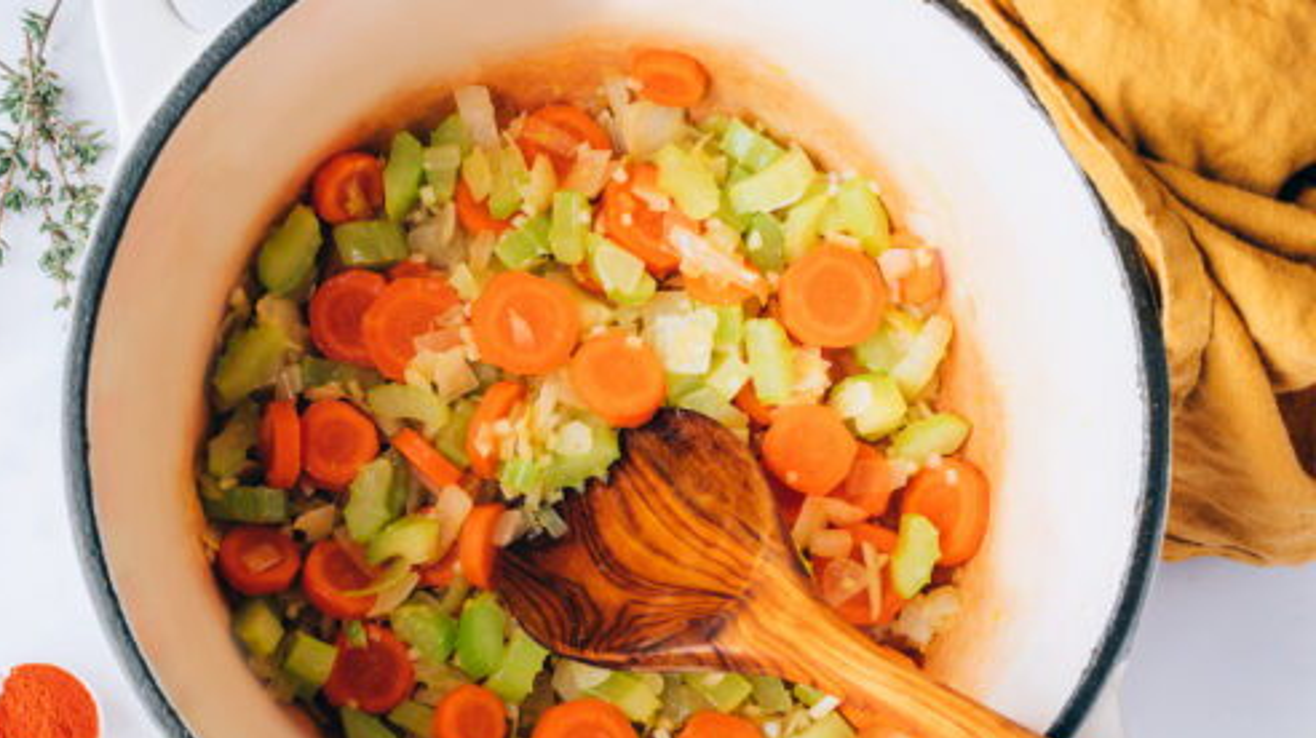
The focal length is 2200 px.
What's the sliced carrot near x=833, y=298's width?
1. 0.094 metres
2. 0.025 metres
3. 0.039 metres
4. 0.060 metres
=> 2. 0.025 metres
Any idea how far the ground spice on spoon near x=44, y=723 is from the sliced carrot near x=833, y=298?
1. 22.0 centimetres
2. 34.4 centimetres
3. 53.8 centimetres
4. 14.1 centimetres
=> 1. 22.0 centimetres
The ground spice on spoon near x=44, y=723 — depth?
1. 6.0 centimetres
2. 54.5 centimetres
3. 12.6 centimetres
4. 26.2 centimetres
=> 2. 54.5 centimetres
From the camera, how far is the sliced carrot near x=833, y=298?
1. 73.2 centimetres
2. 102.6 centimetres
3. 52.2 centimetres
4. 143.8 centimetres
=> 3. 52.2 centimetres
